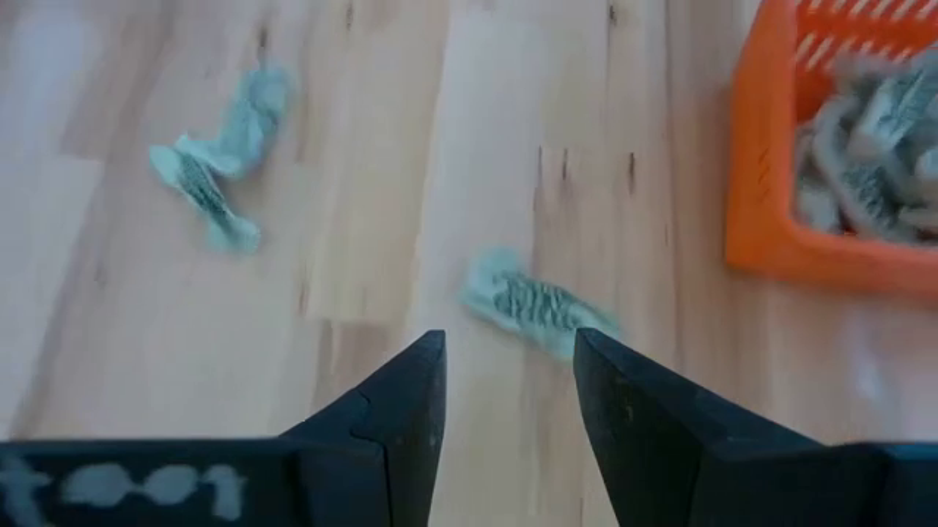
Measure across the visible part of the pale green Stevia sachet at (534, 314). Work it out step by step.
Actual size ≈ 2.1 cm
Endpoints: (521, 335), (555, 285)
Size in pixels = √((555 - 521)² + (335 - 285)²) = 60 px
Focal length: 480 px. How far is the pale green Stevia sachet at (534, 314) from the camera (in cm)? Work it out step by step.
Depth = focal length · actual size / size in pixels = 480 · 2.1 / 60 = 16.8 cm
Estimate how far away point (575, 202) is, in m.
0.185
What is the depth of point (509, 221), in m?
0.183
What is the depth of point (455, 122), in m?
0.196
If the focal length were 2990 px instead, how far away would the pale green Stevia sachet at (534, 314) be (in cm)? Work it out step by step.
Depth = focal length · actual size / size in pixels = 2990 · 2.1 / 60 = 104.7 cm
